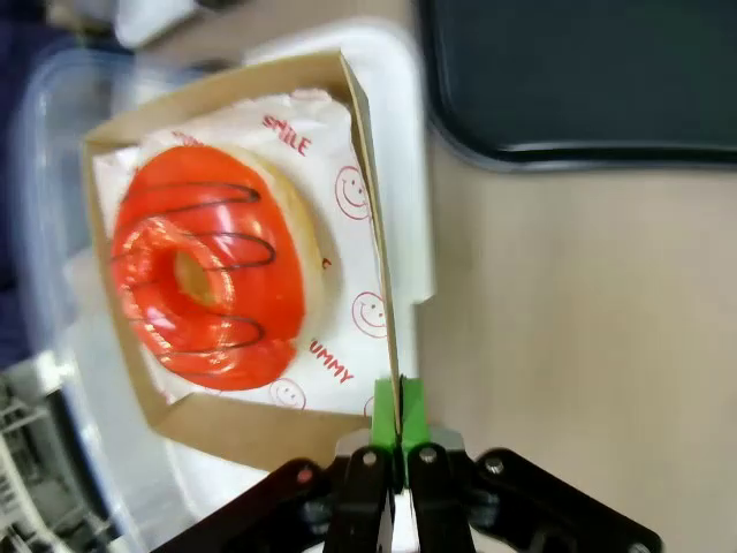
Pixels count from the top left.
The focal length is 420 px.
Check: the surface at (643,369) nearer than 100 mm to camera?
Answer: No
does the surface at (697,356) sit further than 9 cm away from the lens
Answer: Yes
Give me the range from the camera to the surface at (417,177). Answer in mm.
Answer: 253 mm
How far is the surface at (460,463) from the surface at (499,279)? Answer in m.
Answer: 0.184 m
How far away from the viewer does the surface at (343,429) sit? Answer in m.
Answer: 0.163 m
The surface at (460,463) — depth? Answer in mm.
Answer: 100 mm
